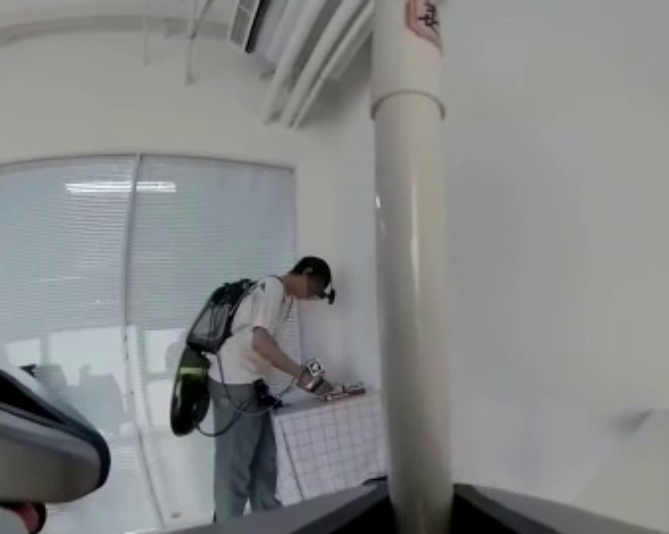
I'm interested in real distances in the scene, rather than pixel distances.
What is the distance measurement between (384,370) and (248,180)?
7.534 feet

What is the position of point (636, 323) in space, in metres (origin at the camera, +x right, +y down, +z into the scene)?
(0.683, 0.092, 0.454)

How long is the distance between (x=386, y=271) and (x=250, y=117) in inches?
101.11

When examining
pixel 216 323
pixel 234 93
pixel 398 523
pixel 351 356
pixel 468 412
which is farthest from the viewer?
pixel 234 93

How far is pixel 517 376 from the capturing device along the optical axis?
756mm

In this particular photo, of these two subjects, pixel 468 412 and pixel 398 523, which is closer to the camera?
pixel 398 523

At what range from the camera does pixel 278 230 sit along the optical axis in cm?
219.2

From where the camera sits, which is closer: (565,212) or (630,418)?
(630,418)

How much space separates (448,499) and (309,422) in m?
1.396

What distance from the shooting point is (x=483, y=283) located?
92.8 centimetres

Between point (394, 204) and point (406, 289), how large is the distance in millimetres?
26

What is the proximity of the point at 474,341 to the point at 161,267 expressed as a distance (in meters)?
1.806

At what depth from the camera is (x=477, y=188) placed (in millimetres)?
987

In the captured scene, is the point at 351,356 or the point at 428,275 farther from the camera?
the point at 351,356

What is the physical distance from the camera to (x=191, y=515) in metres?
1.430

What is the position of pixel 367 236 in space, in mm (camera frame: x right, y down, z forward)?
(177, -173, 1707)

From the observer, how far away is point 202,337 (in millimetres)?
1360

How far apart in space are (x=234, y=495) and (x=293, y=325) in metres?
1.127

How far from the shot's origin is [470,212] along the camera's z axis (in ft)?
3.327

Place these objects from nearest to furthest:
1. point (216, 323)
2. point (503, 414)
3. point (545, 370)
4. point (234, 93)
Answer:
1. point (545, 370)
2. point (503, 414)
3. point (216, 323)
4. point (234, 93)

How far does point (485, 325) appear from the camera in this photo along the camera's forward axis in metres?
0.903

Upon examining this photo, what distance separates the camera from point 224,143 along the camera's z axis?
218.3 cm

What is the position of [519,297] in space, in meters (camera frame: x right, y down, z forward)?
(0.552, 0.073, 0.788)
